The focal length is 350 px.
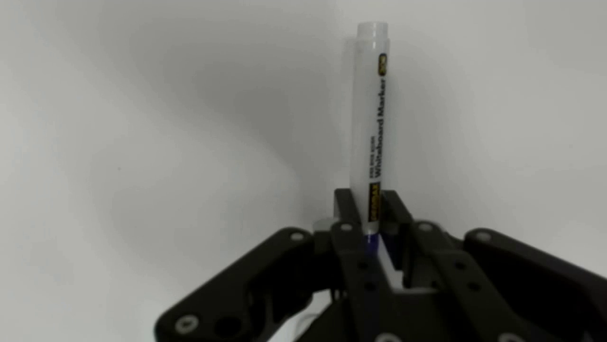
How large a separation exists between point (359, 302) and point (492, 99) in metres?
0.15

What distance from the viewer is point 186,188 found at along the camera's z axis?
0.21 m

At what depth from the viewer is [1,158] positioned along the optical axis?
21.5 centimetres

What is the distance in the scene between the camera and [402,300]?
9.2 centimetres

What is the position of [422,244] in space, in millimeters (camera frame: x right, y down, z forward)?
(39, 24, 116)

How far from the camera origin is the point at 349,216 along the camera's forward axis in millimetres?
142

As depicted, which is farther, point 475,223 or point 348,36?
point 475,223

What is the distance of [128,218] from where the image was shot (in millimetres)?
220

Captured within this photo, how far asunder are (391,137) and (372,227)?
57 millimetres

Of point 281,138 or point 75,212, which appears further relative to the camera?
point 75,212

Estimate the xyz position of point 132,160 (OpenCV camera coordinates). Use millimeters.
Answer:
(-103, -7, 209)

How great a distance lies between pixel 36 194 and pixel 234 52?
0.513 feet

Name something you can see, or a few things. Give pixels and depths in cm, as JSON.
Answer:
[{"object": "marker", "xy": [370, 119], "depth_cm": 15.1}]

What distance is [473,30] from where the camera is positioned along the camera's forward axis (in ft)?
0.58

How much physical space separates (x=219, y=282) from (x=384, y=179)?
0.13 m

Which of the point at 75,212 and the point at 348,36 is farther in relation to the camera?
the point at 75,212

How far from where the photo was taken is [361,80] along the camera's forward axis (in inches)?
5.89

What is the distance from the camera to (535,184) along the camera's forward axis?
195 mm
